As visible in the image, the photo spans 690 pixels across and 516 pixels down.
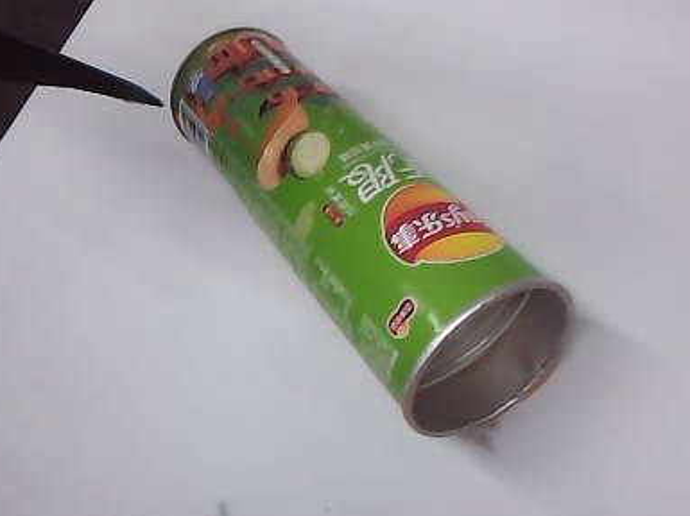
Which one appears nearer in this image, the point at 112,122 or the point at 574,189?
the point at 574,189

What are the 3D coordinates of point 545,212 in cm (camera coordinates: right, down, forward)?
(8.3, -1.9, 34.4)

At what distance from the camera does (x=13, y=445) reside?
0.446 metres

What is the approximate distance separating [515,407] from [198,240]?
204mm

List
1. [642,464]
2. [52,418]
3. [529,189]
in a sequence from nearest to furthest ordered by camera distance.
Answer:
[642,464]
[529,189]
[52,418]

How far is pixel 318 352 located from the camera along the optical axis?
37.0cm

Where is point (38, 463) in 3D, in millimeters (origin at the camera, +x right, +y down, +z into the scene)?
(-163, 109, 430)

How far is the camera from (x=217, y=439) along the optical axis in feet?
1.240

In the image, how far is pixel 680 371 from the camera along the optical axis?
11.45 inches

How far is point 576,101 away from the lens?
14.15 inches

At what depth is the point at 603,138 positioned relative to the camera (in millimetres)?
345

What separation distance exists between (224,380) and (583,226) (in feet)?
0.586

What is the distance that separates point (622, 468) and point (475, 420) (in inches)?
2.04

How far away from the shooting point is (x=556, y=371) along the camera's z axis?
0.312 metres

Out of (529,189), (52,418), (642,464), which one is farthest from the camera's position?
(52,418)

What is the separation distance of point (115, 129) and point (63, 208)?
6.2 centimetres

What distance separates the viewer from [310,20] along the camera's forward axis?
47.5cm

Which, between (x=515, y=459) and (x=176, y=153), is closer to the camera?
(x=515, y=459)

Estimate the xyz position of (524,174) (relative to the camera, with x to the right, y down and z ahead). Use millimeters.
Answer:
(77, -36, 357)

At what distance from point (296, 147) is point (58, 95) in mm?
339

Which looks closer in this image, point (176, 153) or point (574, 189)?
point (574, 189)

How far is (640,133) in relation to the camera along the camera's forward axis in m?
0.337

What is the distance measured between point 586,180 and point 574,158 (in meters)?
0.012
